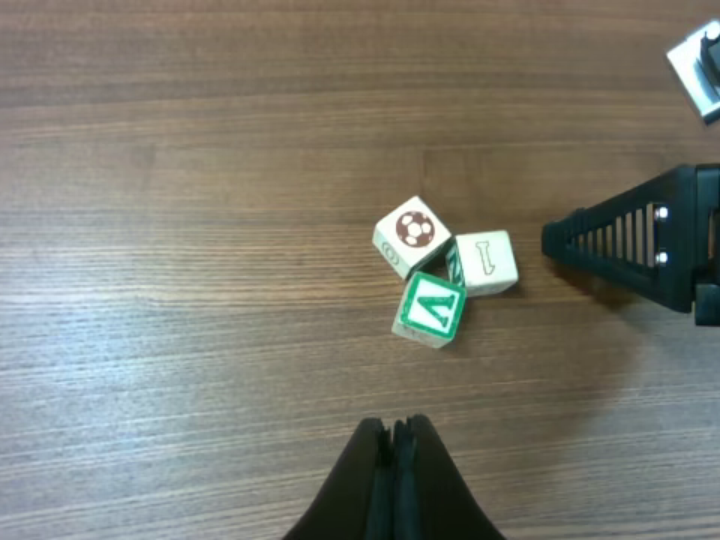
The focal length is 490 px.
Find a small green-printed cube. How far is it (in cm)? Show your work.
Pixel: (434, 299)
Endpoints: (402, 301), (457, 320)
Span in pixels = √((457 − 402)² + (320 − 301)²) = 58 px
Actual span ≈ 3.0 cm
Depth = focal length × actual span / span in pixels = 490 × 3.0 / 58 = 25.3 cm
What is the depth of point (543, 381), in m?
0.278
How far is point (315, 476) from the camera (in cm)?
24.9
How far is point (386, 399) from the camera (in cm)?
26.5
